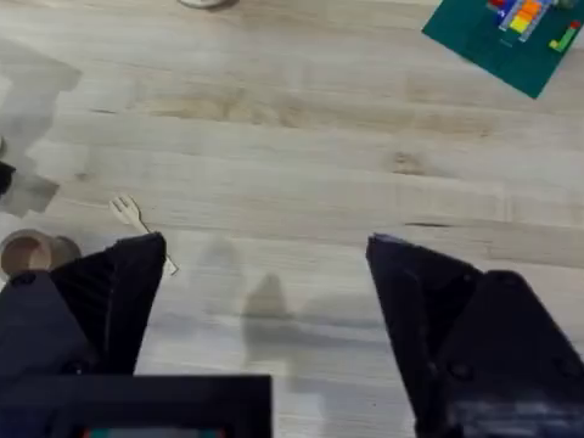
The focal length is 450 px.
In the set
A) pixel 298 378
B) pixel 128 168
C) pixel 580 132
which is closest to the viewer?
pixel 298 378

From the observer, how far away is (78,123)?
522 mm

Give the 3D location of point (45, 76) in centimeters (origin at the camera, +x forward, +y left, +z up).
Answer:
(53.2, 30.6, 17.8)

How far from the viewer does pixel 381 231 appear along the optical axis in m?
0.51

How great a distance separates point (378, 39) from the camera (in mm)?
560

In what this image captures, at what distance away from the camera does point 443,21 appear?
1.862ft

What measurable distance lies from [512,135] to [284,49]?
0.29 meters

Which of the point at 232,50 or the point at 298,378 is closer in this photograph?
the point at 298,378

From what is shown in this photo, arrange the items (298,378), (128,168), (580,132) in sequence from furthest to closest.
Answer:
(580,132)
(128,168)
(298,378)

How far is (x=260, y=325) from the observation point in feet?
1.60

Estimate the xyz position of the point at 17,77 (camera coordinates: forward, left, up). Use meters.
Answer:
(0.530, 0.341, 0.176)

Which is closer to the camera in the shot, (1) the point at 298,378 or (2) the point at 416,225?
(1) the point at 298,378

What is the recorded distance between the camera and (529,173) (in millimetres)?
535

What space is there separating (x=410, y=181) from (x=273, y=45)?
0.782 feet

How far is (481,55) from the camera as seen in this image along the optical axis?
56.0cm

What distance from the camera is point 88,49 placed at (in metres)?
0.54

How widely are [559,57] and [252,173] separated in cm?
40.2

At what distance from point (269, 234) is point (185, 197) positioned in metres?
0.11

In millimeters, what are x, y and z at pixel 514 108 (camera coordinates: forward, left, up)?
(550, -266, 133)

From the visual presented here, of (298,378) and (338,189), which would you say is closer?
(298,378)

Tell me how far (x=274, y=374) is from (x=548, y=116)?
1.447ft

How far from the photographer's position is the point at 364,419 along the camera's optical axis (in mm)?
477

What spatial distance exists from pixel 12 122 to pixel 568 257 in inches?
26.29
